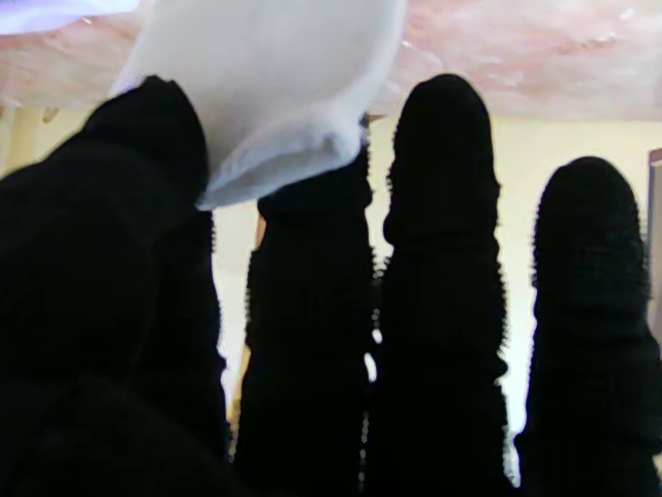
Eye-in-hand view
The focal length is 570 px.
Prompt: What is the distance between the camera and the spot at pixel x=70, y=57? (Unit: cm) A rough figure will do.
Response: Looks like 40 centimeters.

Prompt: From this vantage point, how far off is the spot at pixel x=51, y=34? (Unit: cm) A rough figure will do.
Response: The camera is 37 centimeters from the spot at pixel x=51, y=34.

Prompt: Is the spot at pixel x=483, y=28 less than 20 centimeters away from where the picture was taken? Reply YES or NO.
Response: NO

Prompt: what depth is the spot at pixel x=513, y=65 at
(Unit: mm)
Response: I'd say 330 millimeters.

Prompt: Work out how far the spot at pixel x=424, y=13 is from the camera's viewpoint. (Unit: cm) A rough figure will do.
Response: About 28 centimeters from the camera.

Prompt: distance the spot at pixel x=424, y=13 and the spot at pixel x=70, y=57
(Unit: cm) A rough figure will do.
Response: Estimated: 27 centimeters.

